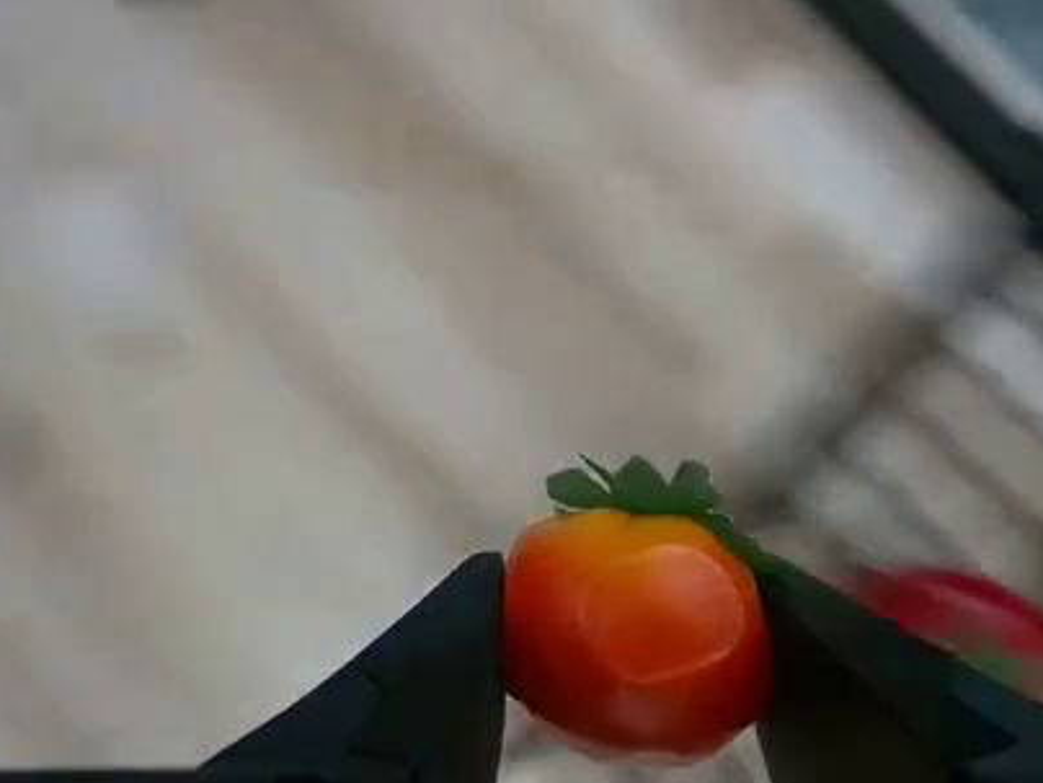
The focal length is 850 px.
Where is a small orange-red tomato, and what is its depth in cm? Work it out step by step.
Location: (636, 626)
Edges: (637, 518), (637, 755)
Apparent span = 755 - 518 = 237 px
Real span: about 2.5 cm
Distance from the camera = focal length * real span / apparent span = 850 * 2.5 / 237 = 9.0 cm
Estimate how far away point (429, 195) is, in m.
0.325
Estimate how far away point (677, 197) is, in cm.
32.3
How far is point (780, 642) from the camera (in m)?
0.089
